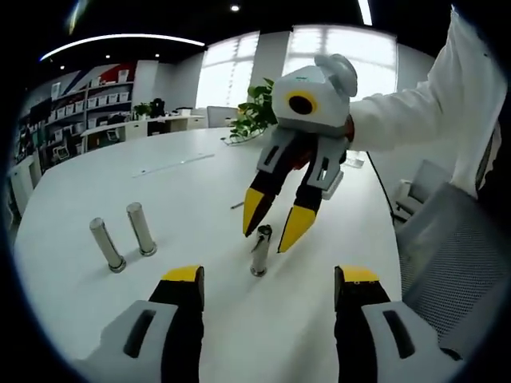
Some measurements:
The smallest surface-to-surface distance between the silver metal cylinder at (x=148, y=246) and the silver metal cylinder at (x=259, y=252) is 4.7 in.
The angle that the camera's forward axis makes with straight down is 63°.
